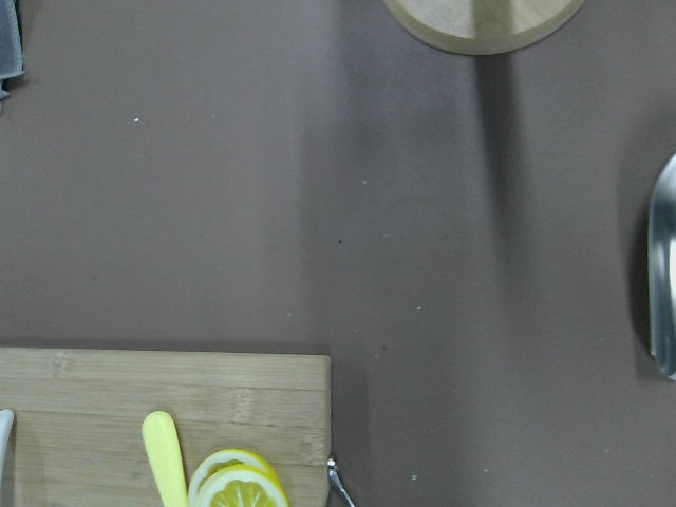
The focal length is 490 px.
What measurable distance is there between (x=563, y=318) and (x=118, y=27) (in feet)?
1.280

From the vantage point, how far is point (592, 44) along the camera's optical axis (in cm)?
31.8

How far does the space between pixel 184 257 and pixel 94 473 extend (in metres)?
0.154

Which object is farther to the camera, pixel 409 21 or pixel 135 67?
pixel 135 67

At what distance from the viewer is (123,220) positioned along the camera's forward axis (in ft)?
1.190

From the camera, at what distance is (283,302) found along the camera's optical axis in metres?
0.331

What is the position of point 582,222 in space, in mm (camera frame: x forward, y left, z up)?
(304, -151, 18)

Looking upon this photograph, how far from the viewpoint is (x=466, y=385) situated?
0.996 ft

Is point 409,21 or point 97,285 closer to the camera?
point 409,21

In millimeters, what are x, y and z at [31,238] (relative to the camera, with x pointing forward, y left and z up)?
(375, 237, 11)

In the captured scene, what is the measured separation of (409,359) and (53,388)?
24.4 centimetres

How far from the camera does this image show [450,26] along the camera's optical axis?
0.326 meters

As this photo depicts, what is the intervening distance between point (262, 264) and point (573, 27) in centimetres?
26.1

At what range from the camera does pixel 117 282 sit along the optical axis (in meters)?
0.356

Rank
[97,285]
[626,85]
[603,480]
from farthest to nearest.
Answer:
[97,285] > [626,85] > [603,480]

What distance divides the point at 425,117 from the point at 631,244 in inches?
5.97

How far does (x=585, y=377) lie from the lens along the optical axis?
0.292 meters

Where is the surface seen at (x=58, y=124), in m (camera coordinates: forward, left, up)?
(0.384, 0.221, 0.101)

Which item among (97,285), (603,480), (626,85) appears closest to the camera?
(603,480)

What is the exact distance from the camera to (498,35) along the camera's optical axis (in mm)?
320

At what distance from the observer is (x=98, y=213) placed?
36.7cm

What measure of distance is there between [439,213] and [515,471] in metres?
0.164
